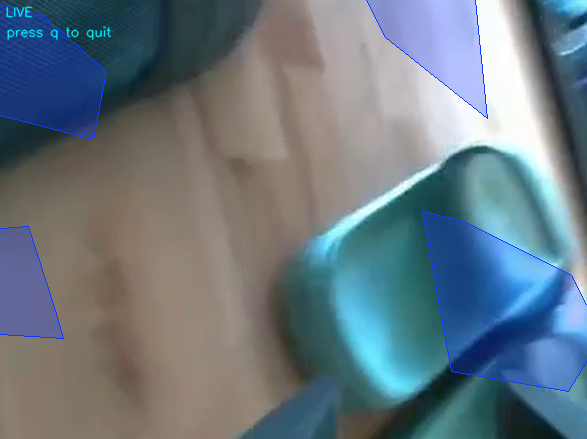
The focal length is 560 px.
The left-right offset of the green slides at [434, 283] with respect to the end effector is 0.023 meters to the right.
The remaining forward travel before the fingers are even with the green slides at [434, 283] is 0.191 meters.
